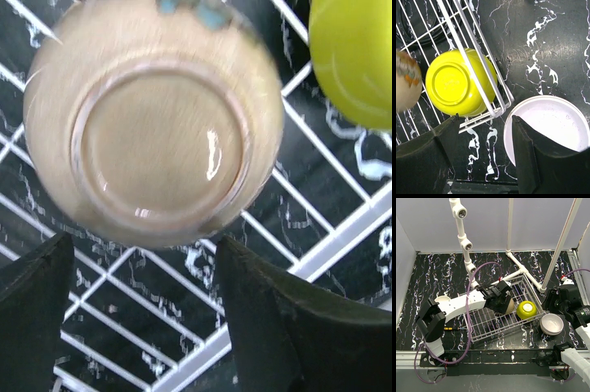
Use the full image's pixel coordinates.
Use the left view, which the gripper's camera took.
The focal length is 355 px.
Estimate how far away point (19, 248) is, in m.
0.245
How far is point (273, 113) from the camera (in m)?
0.118
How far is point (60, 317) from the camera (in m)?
0.123
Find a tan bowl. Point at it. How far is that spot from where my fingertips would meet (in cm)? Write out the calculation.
Where the fingertips would meet: pixel (143, 241), depth: about 14.9 cm
Tan bowl: pixel (156, 140), depth: about 11.3 cm
Ahead = object depth - fingertip depth = 11.3 - 14.9 = -3.6 cm
Right of the fingertips: about 0.5 cm
Down from the fingertips: about -3.7 cm
Total distance = sqrt(ahead^2 + right^2 + down^2) = sqrt((-3.6)^2 + 0.5^2 + (-3.7)^2) = 5.2 cm
